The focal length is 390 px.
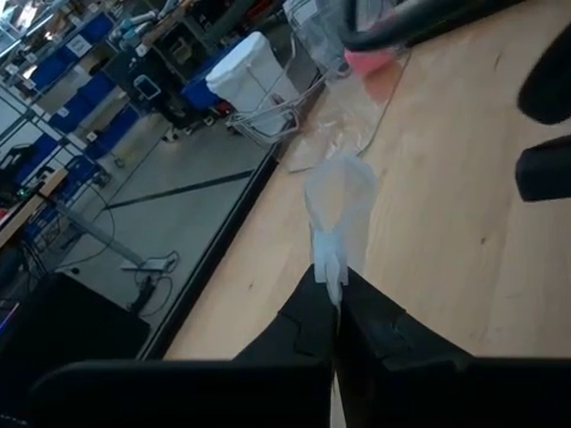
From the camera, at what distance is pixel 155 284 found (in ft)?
8.024

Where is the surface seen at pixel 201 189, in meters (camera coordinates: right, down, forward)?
(-0.648, -0.188, 3.012)

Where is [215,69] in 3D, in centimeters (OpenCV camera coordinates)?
(-43.6, -90.7, 243.4)

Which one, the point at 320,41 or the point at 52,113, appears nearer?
the point at 320,41

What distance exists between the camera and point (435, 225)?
318 millimetres

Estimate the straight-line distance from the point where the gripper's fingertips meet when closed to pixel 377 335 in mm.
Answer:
43

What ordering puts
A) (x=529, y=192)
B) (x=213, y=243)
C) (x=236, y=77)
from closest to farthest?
(x=529, y=192) → (x=213, y=243) → (x=236, y=77)

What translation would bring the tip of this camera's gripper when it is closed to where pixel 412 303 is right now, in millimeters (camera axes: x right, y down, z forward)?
(82, 47, 176)

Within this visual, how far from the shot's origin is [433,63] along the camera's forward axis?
48.9cm

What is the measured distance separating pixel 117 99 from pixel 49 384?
5.864 m

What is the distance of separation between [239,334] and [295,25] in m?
0.470

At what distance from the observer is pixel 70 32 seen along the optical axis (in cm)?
501.2

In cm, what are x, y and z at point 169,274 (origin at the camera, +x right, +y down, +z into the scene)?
(-71.7, 37.3, 240.3)

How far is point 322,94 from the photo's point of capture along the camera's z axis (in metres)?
0.637

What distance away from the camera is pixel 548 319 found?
0.219m

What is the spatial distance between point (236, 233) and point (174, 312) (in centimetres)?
12.9

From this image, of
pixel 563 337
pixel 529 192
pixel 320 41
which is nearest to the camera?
pixel 529 192

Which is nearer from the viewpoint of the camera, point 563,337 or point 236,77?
point 563,337

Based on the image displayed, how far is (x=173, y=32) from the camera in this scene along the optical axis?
345.2 centimetres

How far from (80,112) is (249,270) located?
18.324ft

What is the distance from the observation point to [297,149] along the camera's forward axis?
569 millimetres

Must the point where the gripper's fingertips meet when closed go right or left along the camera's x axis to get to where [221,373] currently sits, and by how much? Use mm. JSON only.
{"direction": "left", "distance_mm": 19}

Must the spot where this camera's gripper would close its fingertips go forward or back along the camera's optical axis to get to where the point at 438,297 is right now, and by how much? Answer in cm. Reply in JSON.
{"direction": "forward", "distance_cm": 16.5}

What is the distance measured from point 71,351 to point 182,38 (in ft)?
9.110

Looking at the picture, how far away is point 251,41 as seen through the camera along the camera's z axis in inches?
91.40

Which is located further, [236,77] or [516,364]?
[236,77]

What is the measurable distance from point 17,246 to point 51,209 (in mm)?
268
